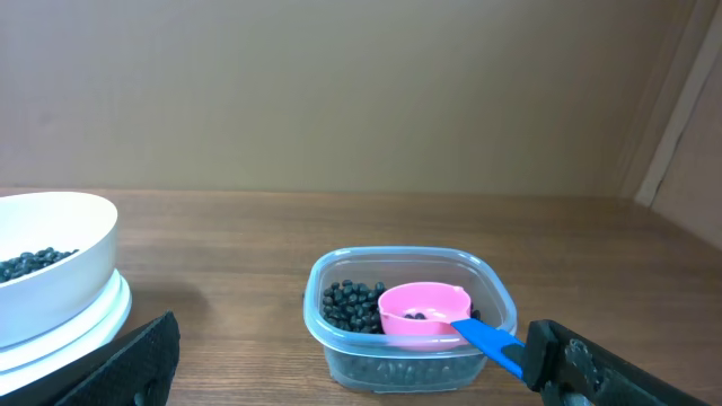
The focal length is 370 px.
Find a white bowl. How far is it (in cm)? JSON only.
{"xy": [63, 220], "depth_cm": 36.1}
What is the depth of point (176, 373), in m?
0.297
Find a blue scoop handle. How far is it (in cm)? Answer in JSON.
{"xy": [492, 340], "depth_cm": 22.9}
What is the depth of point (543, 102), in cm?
58.6
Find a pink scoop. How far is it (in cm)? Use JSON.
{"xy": [434, 299], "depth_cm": 32.4}
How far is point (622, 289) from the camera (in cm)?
42.1
